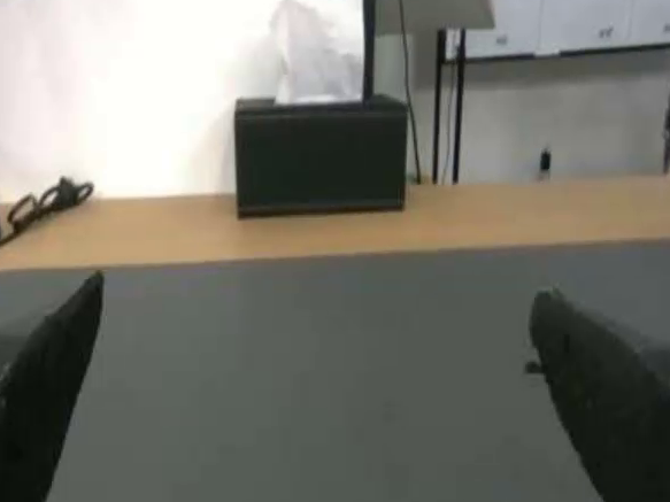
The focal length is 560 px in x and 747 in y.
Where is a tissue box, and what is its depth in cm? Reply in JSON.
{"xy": [331, 155], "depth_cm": 66.4}
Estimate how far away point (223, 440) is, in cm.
32.1
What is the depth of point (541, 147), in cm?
299.1
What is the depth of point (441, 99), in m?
2.85
